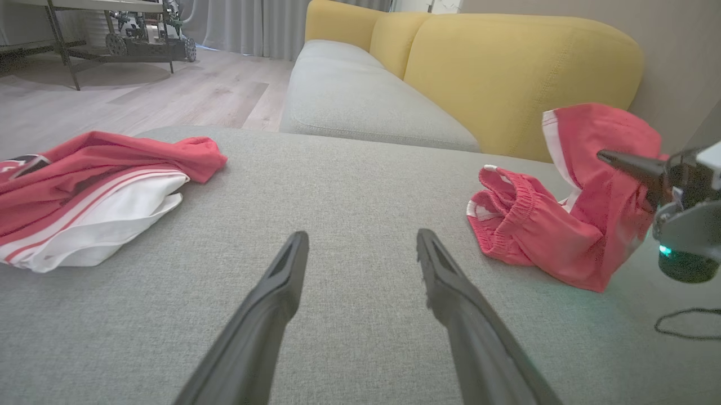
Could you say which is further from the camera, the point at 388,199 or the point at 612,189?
the point at 388,199

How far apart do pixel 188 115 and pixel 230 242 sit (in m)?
1.45

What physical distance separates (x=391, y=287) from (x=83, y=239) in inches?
9.37

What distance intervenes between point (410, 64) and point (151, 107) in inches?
53.89

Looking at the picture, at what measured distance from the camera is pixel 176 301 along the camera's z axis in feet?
0.64

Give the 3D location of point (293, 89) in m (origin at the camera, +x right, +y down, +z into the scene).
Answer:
(-0.208, -0.350, 0.904)

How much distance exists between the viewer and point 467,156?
20.14 inches

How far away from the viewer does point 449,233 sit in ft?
0.98

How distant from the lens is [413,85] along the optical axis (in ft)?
4.51

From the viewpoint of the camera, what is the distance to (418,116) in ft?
2.52

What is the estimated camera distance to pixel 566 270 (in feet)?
0.86

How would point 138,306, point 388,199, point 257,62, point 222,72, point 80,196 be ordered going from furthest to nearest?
1. point 257,62
2. point 222,72
3. point 388,199
4. point 80,196
5. point 138,306

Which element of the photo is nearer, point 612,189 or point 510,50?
point 612,189

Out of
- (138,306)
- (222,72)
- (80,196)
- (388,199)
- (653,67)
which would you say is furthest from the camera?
(222,72)

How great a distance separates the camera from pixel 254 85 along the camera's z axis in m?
2.06

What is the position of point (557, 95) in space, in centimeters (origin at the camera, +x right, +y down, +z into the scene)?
(47.8, -23.8, 63.8)

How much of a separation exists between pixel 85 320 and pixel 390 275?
0.22 metres

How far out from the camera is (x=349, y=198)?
323 mm

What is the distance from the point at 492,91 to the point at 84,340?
930 millimetres

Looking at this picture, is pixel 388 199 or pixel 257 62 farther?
pixel 257 62

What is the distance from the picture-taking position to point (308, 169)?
368mm

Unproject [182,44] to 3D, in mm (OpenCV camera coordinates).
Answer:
(-1473, -1284, 2276)

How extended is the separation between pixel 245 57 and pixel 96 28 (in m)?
1.25
